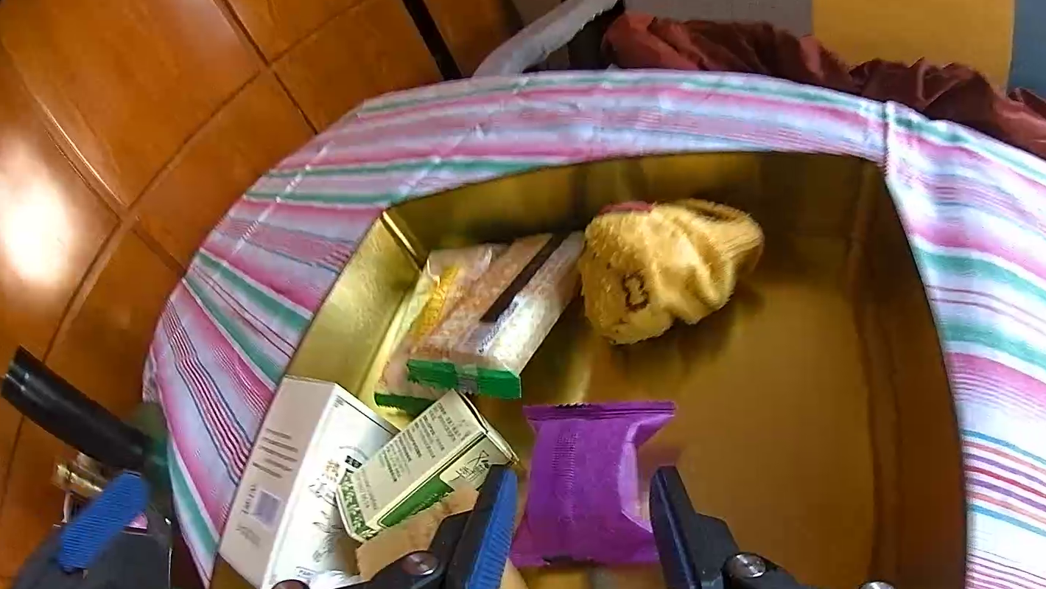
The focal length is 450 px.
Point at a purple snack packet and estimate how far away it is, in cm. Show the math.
Position in the image: (591, 485)
Edge pixels: (590, 564), (595, 403)
Apparent size = √((595 − 590)² + (564 − 403)²) = 161 px
True size ≈ 5.3 cm
Distance = focal length × true size / apparent size = 450 × 5.3 / 161 = 14.8 cm
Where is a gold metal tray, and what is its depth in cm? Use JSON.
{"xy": [907, 360], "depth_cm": 13.1}
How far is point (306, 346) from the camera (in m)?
0.20
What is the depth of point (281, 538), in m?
0.14
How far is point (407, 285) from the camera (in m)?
0.27
